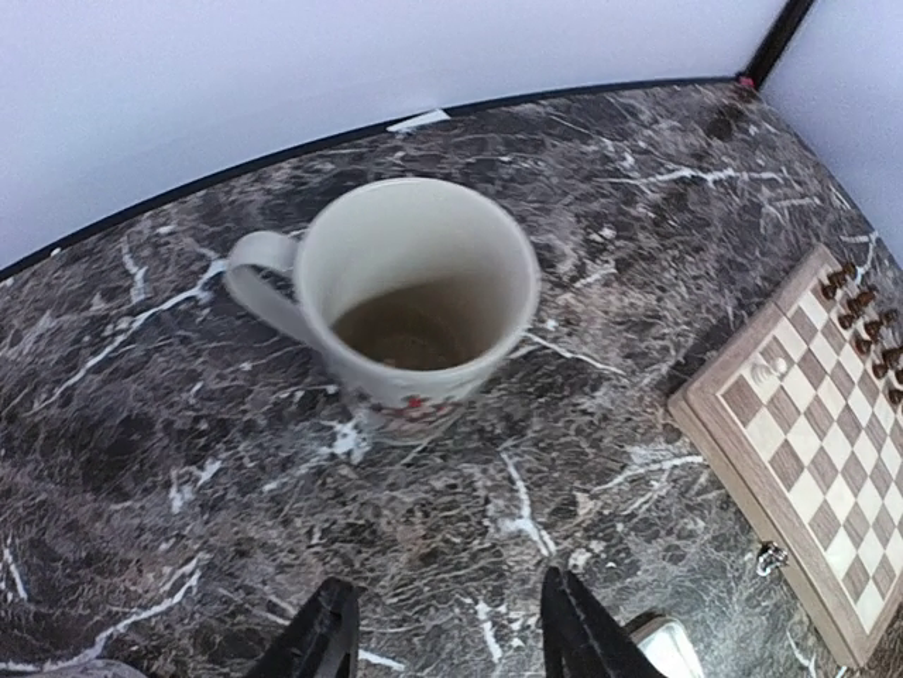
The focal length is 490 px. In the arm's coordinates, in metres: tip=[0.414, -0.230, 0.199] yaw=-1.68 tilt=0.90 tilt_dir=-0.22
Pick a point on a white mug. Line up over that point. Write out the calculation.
White mug: at (397, 236)
Spot straight below the gripper: (408, 581)
Error right in the picture ≈ -0.012 m
Error up in the picture ≈ 0.149 m
Picture right, in the arm's axes = (cos(yaw), sin(yaw)) = (cos(-1.68), sin(-1.68)) = (-0.109, -0.994)
Picture up, in the arm's axes = (-sin(yaw), cos(yaw)) = (0.994, -0.109)
Move = error right × picture right + error up × picture up = -0.012 × (-0.109, -0.994) + 0.149 × (0.994, -0.109) = (0.149, -0.004) m
Target = tip + move = (0.414, -0.230) + (0.149, -0.004) = (0.563, -0.234) m
Length of the move = √(0.149² + (-0.004)²) = 0.149 m
Already lined up (within 0.02 m)? 0.149 ≥ 0.02, so no
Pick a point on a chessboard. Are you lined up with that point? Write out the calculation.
Chessboard: at (792, 415)
Spot straight below the gripper: (408, 581)
Error right in the picture ≈ 0.285 m
Error up in the picture ≈ 0.087 m
Picture right, in the arm's axes = (cos(yaw), sin(yaw)) = (cos(-1.68), sin(-1.68)) = (-0.109, -0.994)
Picture up, in the arm's axes = (-sin(yaw), cos(yaw)) = (0.994, -0.109)
Move = error right × picture right + error up × picture up = 0.285 × (-0.109, -0.994) + 0.087 × (0.994, -0.109) = (0.055, -0.293) m
Target = tip + move = (0.414, -0.230) + (0.055, -0.293) = (0.469, -0.523) m
Length of the move = √(0.055² + (-0.293)²) = 0.298 m
Lined up (within 0.02 m)? 0.298 ≥ 0.02, so no
